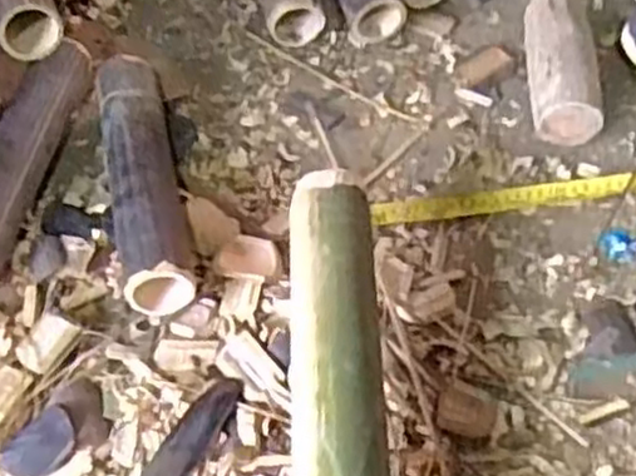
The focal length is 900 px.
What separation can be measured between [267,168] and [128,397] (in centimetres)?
25.5

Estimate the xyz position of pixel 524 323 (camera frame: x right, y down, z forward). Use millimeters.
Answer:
(165, 69, 728)

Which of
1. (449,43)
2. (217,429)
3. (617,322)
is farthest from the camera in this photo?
(449,43)

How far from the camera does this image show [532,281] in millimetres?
753

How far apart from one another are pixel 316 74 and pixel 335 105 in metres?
0.046

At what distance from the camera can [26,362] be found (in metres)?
0.694

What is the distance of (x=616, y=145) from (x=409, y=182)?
0.191m

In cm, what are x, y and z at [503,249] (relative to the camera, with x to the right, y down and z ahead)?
(15.7, 1.0, 77.3)

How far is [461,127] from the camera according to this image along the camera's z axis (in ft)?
2.787

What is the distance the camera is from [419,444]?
659mm

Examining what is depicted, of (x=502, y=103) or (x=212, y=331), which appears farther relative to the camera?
(x=502, y=103)

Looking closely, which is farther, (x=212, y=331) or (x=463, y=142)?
(x=463, y=142)

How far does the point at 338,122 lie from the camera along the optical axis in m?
0.851

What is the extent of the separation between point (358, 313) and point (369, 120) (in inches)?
11.57

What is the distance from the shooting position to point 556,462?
0.658 m

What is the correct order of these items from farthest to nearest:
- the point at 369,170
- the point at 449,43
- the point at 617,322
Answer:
the point at 449,43 → the point at 369,170 → the point at 617,322

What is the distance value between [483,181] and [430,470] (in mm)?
280

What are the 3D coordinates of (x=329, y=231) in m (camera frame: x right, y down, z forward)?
(0.008, -0.005, 0.641)

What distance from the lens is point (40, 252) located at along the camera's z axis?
2.471 ft

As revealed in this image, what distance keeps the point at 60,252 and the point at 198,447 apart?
0.711 ft

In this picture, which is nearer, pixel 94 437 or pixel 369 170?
pixel 94 437

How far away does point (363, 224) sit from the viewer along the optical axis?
0.661 metres

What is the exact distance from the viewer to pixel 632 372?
0.699 metres
